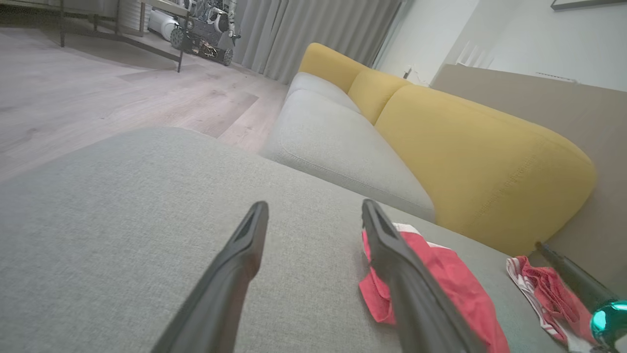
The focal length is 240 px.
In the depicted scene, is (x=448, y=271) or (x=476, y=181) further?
(x=476, y=181)

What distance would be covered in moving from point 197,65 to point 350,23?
2121mm

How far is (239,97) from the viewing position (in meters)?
2.025

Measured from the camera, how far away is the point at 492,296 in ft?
1.173

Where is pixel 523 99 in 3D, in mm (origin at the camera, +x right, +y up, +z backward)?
(912, 383, -1001)

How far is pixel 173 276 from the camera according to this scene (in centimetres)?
20.1

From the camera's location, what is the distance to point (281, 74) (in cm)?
349.1

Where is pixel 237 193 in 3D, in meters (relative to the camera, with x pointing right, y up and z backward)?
(-0.103, -0.009, -0.324)

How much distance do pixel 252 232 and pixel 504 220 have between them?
823 millimetres

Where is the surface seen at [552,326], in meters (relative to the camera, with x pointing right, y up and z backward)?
(0.365, -0.212, -0.342)

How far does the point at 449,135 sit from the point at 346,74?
6.792 feet

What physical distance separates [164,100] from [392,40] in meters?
2.794

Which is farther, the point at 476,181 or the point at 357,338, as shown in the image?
the point at 476,181

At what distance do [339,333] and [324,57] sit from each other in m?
2.906

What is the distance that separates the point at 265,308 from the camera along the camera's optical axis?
0.685 ft

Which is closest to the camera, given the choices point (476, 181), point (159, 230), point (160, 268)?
point (160, 268)

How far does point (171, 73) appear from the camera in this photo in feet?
6.009

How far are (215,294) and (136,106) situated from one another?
147.7 centimetres

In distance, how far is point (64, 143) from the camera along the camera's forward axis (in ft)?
2.532

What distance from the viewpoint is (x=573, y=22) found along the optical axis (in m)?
1.120

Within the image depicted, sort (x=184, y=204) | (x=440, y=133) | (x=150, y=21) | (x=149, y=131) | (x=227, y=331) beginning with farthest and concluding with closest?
(x=150, y=21) > (x=440, y=133) > (x=149, y=131) > (x=184, y=204) > (x=227, y=331)

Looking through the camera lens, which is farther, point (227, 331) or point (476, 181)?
point (476, 181)

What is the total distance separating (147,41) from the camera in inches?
92.56
